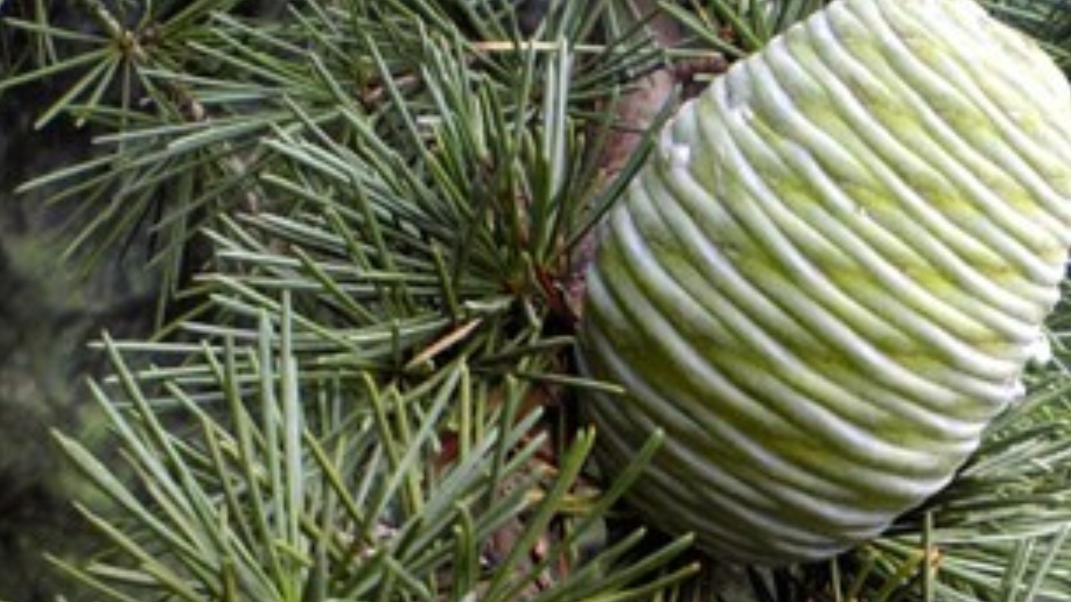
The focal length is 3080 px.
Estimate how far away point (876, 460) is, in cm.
49.0
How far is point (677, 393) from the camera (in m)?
0.488
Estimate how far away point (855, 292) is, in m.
0.478
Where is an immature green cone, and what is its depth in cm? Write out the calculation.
Location: (834, 274)
Opposite edges: (673, 526), (995, 22)
Span in pixels = √((995 − 673)² + (526 − 22)²) = 598 px
Physical span ≈ 9.4 cm
Distance = focal length × physical span / span in pixels = 3080 × 9.4 / 598 = 48.4 cm
